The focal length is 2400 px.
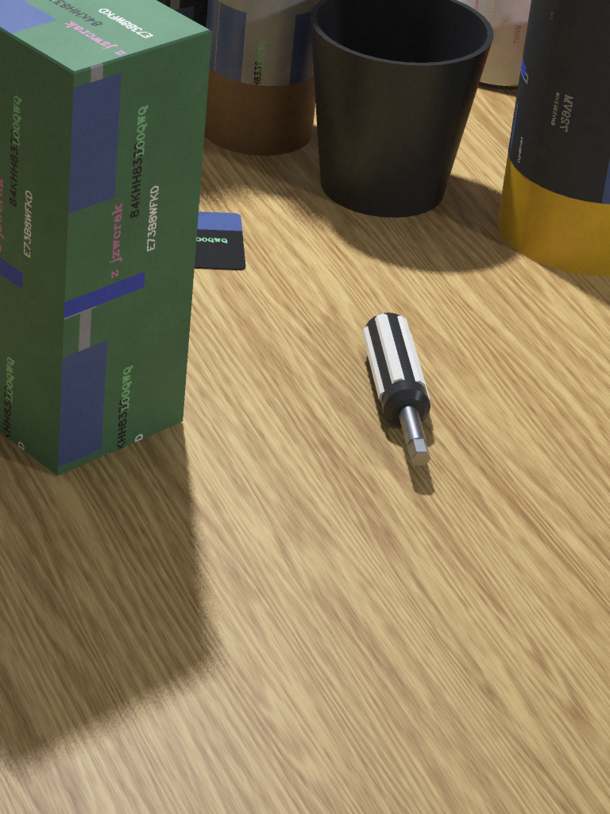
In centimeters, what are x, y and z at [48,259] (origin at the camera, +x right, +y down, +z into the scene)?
(-10.1, -5.8, 94.4)

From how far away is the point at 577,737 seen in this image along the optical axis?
2.910 ft

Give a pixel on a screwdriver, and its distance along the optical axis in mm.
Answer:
(399, 380), 1039 mm

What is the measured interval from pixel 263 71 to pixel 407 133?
9.4cm

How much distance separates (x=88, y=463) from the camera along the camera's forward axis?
1.003 m

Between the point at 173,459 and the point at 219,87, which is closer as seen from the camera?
the point at 173,459

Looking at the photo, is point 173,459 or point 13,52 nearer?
point 13,52

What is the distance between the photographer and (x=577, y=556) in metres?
0.980

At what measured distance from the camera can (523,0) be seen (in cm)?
130.2

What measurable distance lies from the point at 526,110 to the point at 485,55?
3.8 centimetres

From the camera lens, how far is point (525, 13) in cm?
130.6

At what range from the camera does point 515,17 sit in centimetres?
130.7

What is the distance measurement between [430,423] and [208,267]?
15.5 cm

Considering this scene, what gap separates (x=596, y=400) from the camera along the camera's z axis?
1.079 m

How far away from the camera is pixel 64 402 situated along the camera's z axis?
974mm

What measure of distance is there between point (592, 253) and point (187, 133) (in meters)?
0.286

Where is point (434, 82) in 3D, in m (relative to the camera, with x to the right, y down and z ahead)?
(0.062, -0.155, 1.150)

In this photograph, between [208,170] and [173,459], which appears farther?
[208,170]
